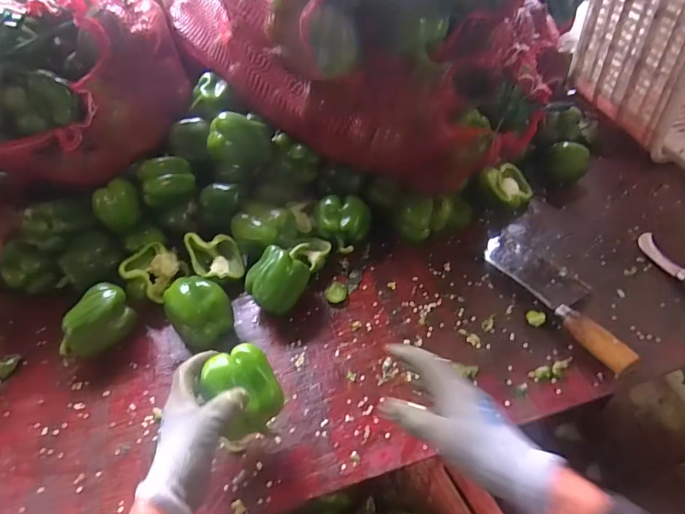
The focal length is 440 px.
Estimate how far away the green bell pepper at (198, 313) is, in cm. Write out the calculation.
Opposite edges: (177, 279), (222, 339)
True size: about 10.0 cm
Size in pixels = sqrt((222 - 177)^2 + (339 - 279)^2) = 75 px
Depth = focal length * true size / size in pixels = 440 * 10.0 / 75 = 58.7 cm
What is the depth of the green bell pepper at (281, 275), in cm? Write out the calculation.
Opposite edges: (300, 260), (262, 310)
True size: about 8.8 cm
Size in pixels = sqrt((300 - 262)^2 + (310 - 260)^2) = 63 px
Depth = focal length * true size / size in pixels = 440 * 8.8 / 63 = 61.5 cm
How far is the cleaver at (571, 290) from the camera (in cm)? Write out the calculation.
Opposite edges: (495, 236), (637, 361)
True size: about 25.8 cm
Size in pixels = sqrt((637 - 495)^2 + (361 - 236)^2) = 189 px
Depth = focal length * true size / size in pixels = 440 * 25.8 / 189 = 60.1 cm
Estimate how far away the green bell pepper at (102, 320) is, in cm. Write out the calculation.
Opposite edges: (61, 355), (125, 291)
True size: about 12.2 cm
Size in pixels = sqrt((125 - 61)^2 + (355 - 291)^2) = 91 px
Depth = focal length * true size / size in pixels = 440 * 12.2 / 91 = 59.0 cm
